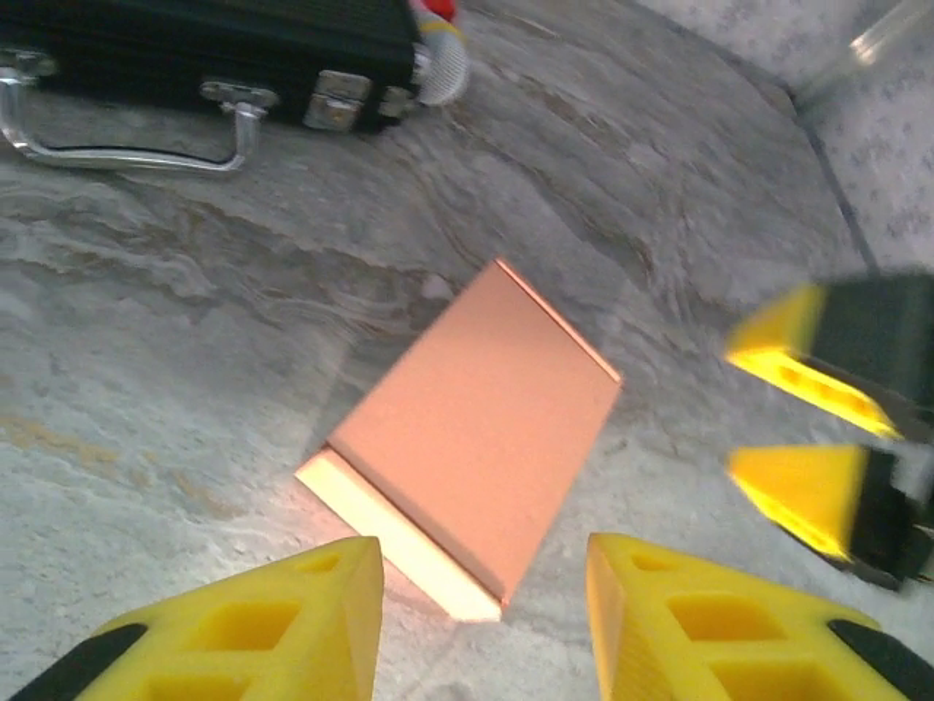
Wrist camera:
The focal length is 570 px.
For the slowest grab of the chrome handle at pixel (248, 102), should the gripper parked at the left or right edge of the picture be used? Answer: right
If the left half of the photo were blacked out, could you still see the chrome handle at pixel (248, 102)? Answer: no
